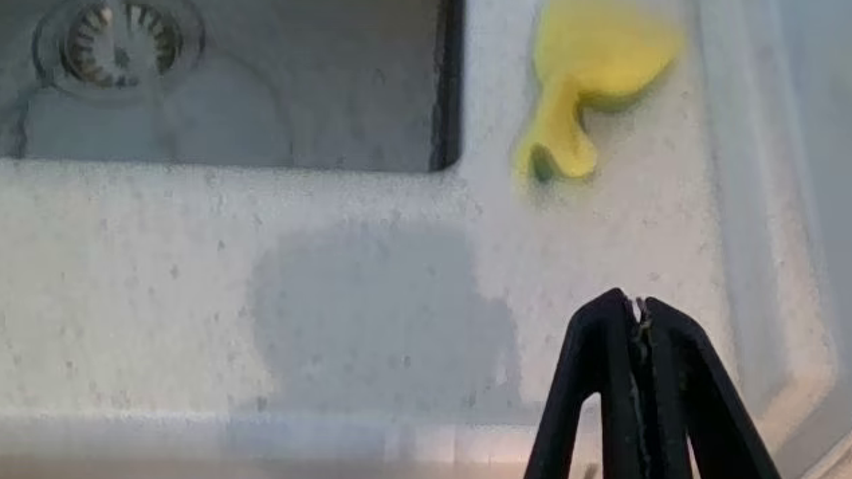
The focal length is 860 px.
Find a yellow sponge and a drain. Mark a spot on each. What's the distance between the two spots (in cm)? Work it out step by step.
Yellow sponge: at (607, 47), depth: about 32.6 cm
Drain: at (87, 54), depth: about 59.4 cm
Difference in the image plane: about 35.6 cm
Depth difference = 59.4 - 32.6 = 26.8 cm
Total distance = sqrt(difference in the image plane^2 + depth difference^2) = sqrt(35.6^2 + 26.8^2) = 44.6 cm
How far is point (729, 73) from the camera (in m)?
0.330
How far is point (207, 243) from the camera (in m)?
0.312
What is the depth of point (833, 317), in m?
0.266
